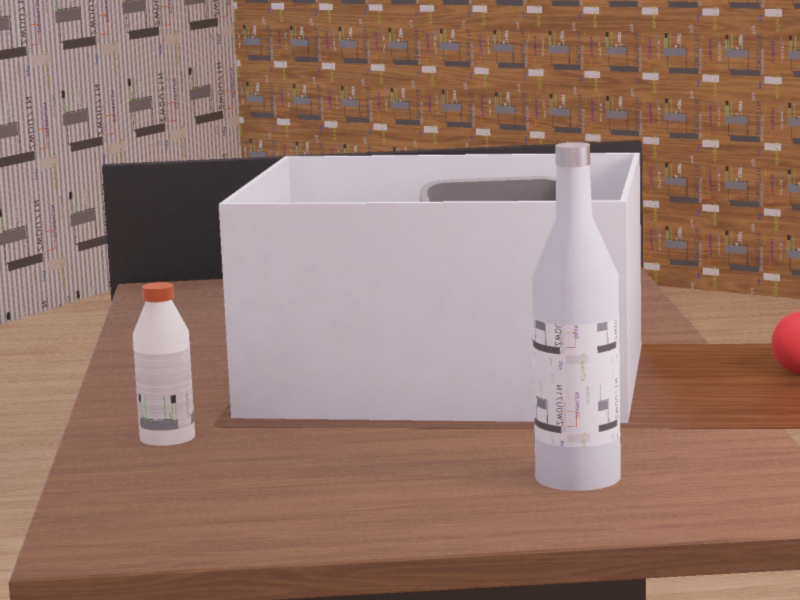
Operator: Need depth of the bottle near column 575, row 340 from the camera. Report lengths in m. Answer in JSON.
Robot: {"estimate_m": 1.69}
Operator: Let's figure out how wide the bottle near column 575, row 340 is. Report lengths in m. Answer in JSON.
Robot: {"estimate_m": 0.07}
Operator: Tell me how long the bottle near column 575, row 340 is, end to end. Report lengths in m. Answer in JSON.
Robot: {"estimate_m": 0.31}
